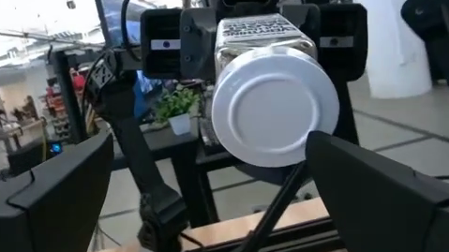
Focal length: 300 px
Does the white lid seen at (x=275, y=111) lie closer than 0.5 inches to the tips of the claw? Return JSON. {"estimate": false}
